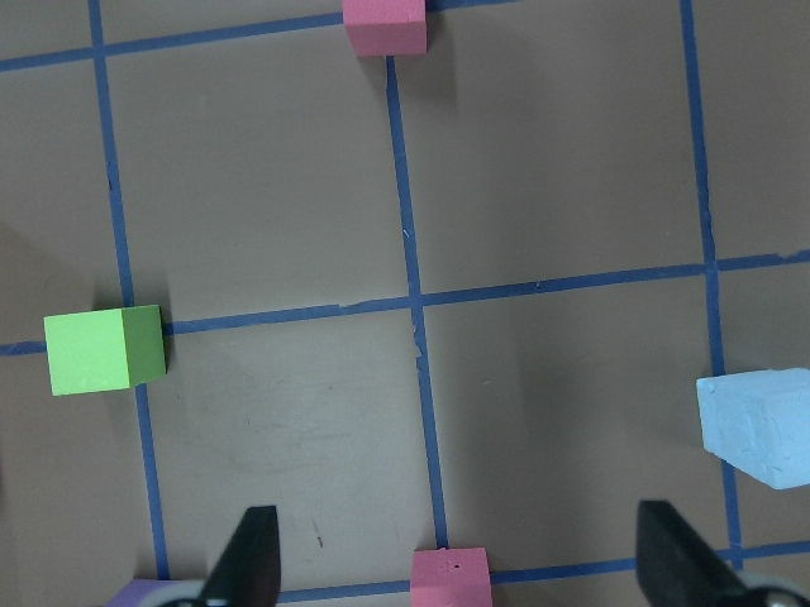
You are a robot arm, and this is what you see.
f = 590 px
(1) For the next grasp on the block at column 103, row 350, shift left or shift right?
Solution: left
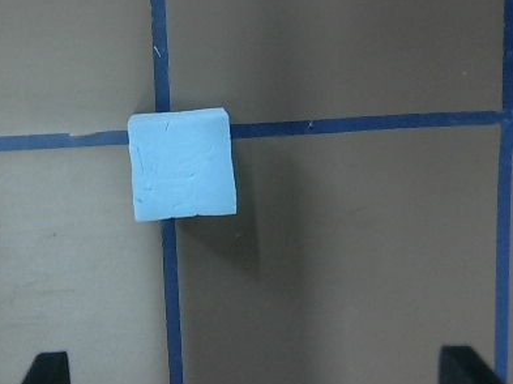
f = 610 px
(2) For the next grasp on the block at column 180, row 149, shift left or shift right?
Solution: left
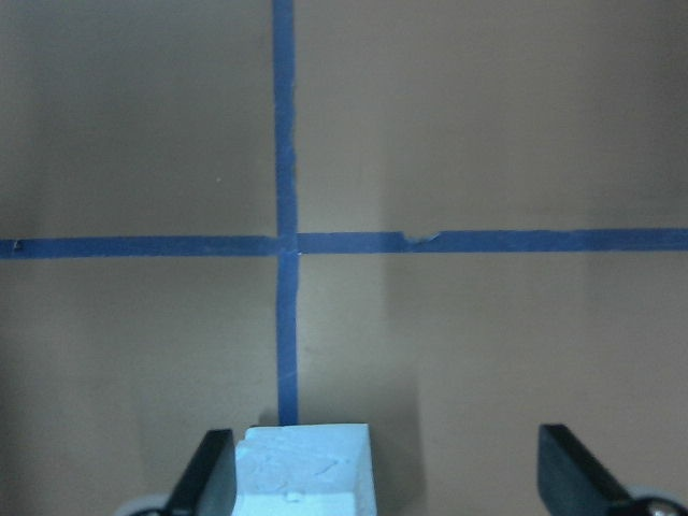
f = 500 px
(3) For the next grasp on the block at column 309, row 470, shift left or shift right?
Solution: left
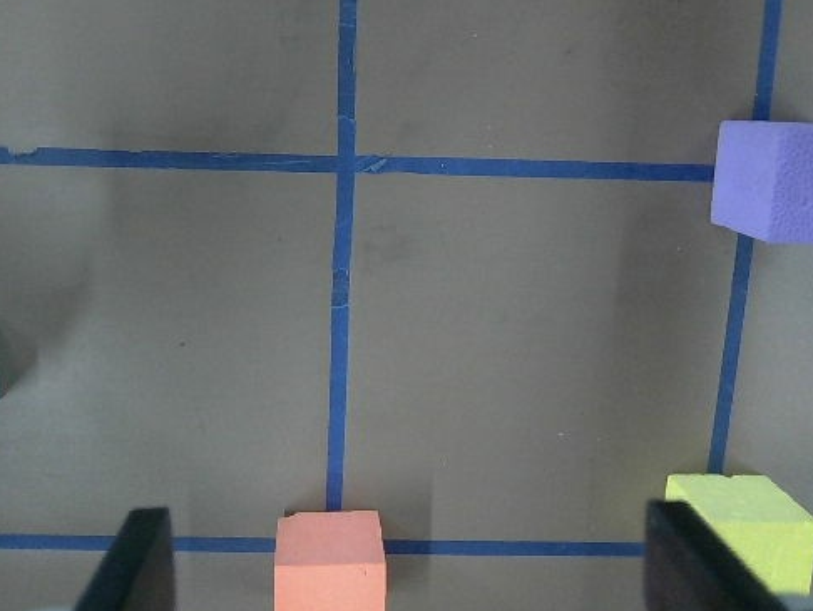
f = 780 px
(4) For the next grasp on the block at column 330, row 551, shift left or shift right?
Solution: left
